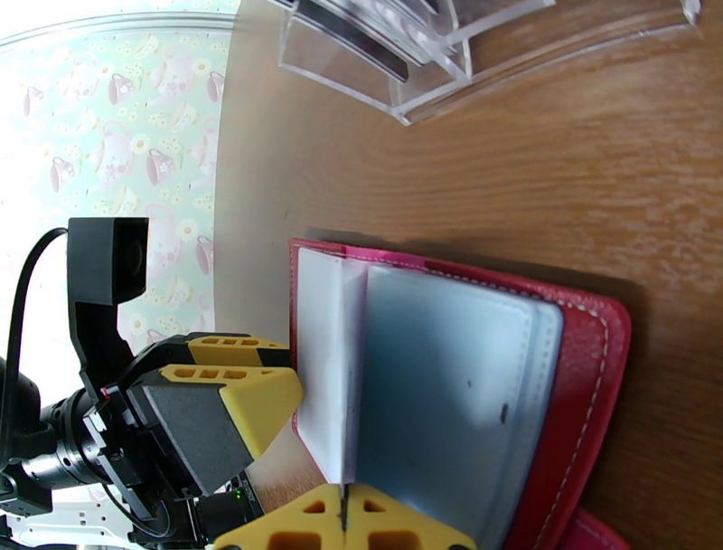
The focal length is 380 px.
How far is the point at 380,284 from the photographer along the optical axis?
0.11 m

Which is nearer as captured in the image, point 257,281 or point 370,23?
point 370,23

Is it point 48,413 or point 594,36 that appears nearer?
point 594,36

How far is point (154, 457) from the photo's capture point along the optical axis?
147 mm

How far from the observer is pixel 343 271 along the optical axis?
127mm

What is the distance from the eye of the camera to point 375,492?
0.08 meters

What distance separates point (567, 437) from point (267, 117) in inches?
10.81

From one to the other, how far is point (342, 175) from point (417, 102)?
0.188ft

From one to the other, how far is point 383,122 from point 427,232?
0.150 feet

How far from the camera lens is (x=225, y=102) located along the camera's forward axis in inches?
18.93

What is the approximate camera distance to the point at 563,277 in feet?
0.21

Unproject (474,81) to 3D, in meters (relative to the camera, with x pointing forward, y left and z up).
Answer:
(0.080, -0.030, 0.055)

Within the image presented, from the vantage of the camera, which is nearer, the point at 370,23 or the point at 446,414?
the point at 370,23

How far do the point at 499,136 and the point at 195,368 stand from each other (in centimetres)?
14.5

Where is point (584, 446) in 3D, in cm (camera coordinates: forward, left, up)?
(5.7, -4.2, -2.7)

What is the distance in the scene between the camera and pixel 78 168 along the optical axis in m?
0.49

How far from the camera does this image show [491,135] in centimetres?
7.9
